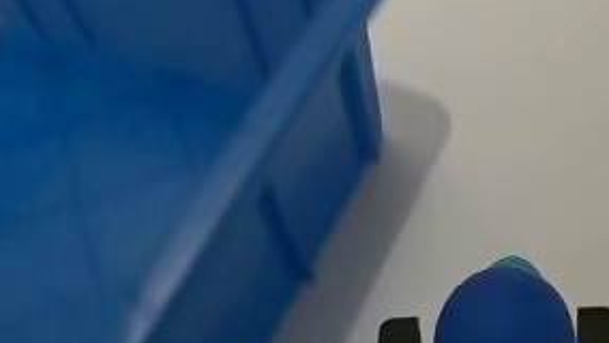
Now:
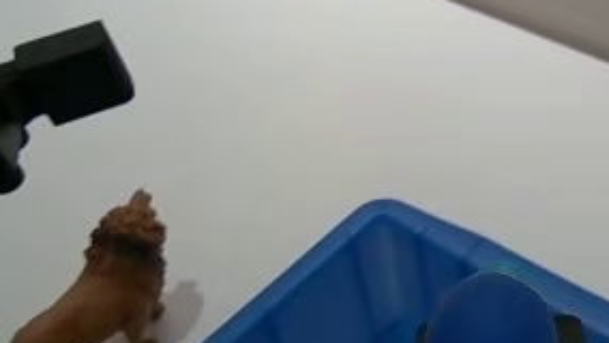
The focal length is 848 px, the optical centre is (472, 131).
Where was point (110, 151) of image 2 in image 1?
out of view
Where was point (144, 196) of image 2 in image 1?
out of view
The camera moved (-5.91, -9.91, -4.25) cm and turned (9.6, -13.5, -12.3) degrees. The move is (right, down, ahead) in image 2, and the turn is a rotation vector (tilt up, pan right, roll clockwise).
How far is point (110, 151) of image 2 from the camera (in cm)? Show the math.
Match in image 1: out of view, so can't triangulate
Depth ≈ 50.7 cm
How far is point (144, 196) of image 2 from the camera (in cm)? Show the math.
Match in image 1: out of view, so can't triangulate
Depth ≈ 37.8 cm
